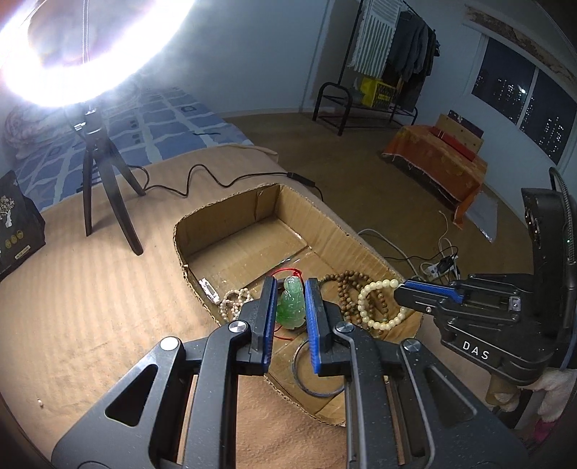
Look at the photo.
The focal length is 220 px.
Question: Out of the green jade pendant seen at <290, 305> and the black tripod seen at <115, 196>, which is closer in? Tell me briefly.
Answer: Should be the green jade pendant.

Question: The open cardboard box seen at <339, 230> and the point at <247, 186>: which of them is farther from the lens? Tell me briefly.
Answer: My answer is the point at <247, 186>.

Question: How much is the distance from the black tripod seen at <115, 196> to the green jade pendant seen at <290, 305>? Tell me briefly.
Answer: roughly 26.2 centimetres

